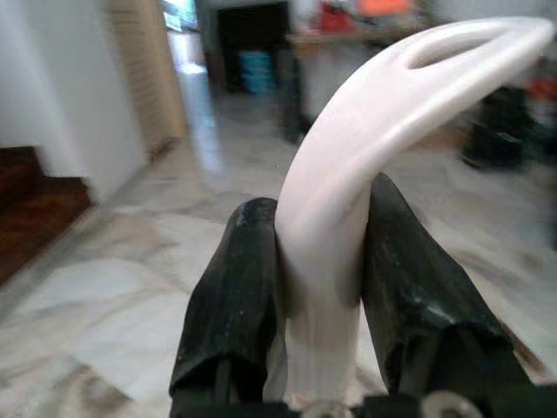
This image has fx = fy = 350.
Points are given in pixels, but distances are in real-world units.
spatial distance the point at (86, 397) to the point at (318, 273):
108.7 centimetres
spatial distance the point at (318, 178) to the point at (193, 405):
4.6 centimetres
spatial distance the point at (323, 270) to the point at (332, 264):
0.2 centimetres
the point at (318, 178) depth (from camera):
6.3 centimetres
